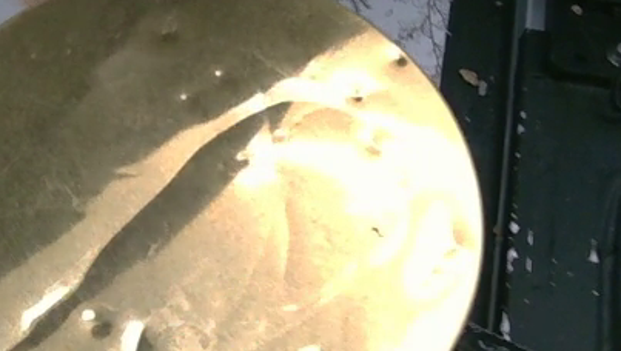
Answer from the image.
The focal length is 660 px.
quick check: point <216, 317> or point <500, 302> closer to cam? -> point <216, 317>
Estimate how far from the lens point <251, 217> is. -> 8.9 cm
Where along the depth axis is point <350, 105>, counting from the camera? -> 9.9 cm
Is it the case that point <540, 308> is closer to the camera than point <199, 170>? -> no
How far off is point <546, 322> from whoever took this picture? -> 31.4 cm
